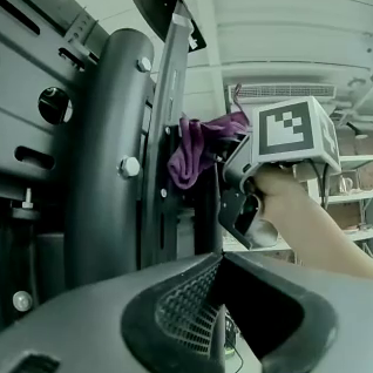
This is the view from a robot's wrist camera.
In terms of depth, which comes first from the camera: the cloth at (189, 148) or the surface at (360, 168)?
Looks like the cloth at (189, 148).
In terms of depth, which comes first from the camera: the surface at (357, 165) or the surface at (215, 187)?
Looks like the surface at (215, 187).
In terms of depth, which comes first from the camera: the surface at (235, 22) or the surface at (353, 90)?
Looks like the surface at (235, 22).
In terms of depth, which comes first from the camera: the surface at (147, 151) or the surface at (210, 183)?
Looks like the surface at (147, 151).
